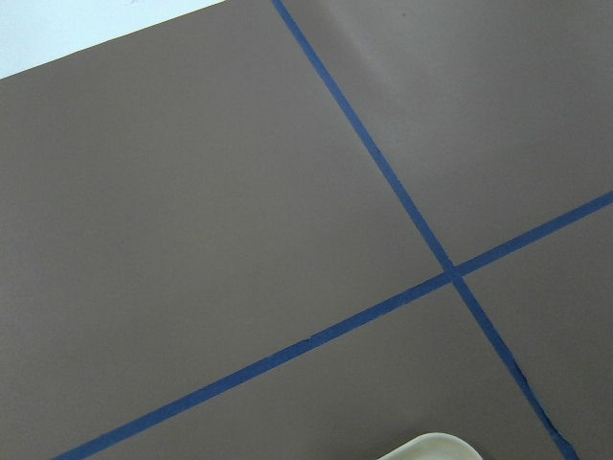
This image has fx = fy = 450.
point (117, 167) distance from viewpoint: 0.43 m
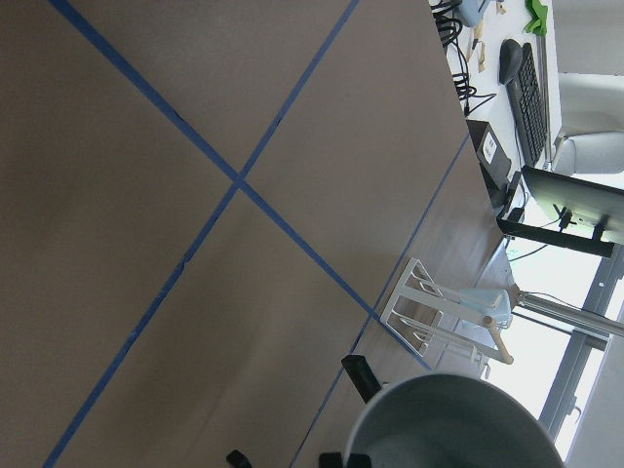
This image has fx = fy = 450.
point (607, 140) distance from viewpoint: 2.26 m
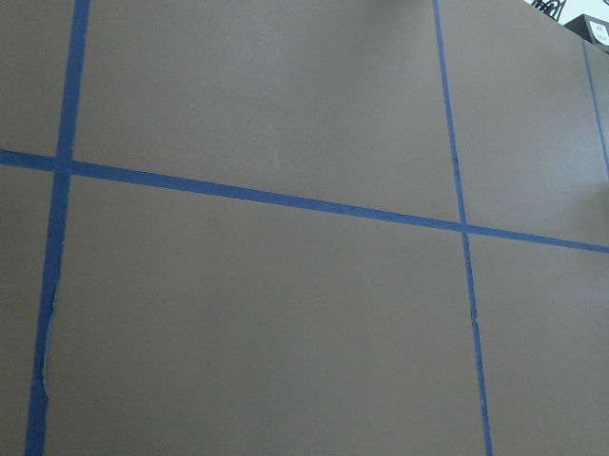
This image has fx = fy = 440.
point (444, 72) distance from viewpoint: 0.54 m
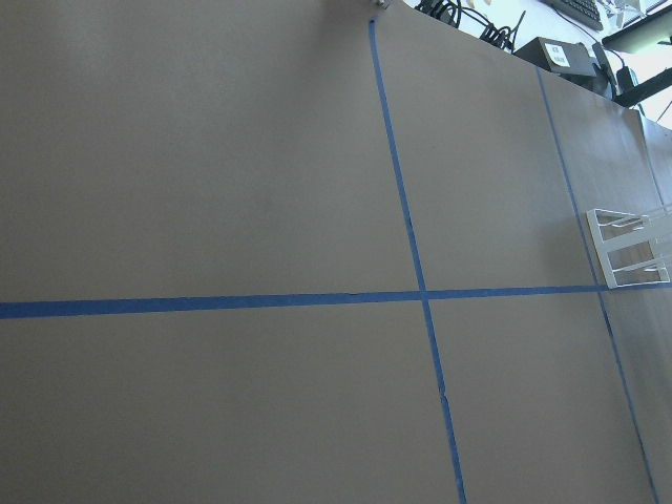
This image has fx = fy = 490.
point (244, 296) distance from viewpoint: 0.39 m
